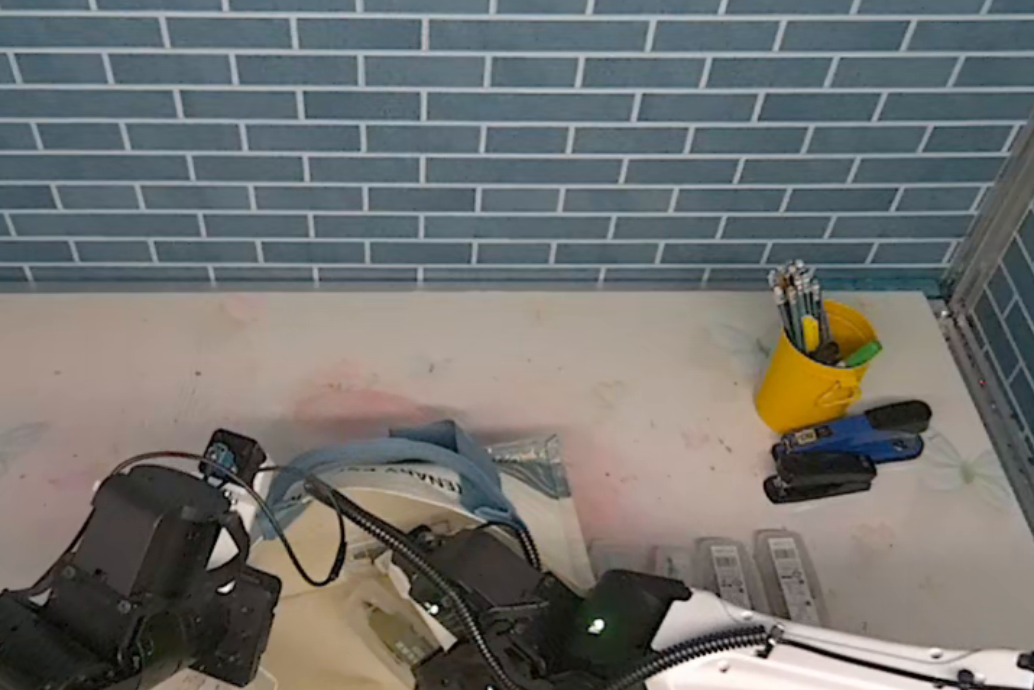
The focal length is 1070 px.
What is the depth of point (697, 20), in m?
1.018
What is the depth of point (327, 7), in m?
1.008
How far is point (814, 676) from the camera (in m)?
0.522
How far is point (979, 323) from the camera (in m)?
1.276
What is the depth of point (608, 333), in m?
1.223
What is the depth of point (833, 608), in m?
0.980
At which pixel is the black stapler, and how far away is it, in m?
(800, 475), 1.048 m
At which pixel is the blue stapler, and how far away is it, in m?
(894, 430), 1.072 m
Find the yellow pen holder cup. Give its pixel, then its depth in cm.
(797, 392), 104.6 cm
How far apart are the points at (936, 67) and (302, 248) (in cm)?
69.4
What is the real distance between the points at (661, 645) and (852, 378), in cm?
57.2
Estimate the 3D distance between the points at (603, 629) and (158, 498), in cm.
25.6
